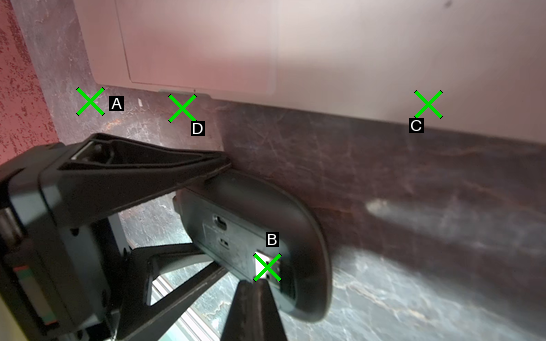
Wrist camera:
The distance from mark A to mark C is 34.6 cm.
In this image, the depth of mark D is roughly 15.2 cm.
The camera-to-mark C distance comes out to 6.7 cm.
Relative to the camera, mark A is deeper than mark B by 16.4 cm.
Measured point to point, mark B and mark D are 11.1 cm apart.
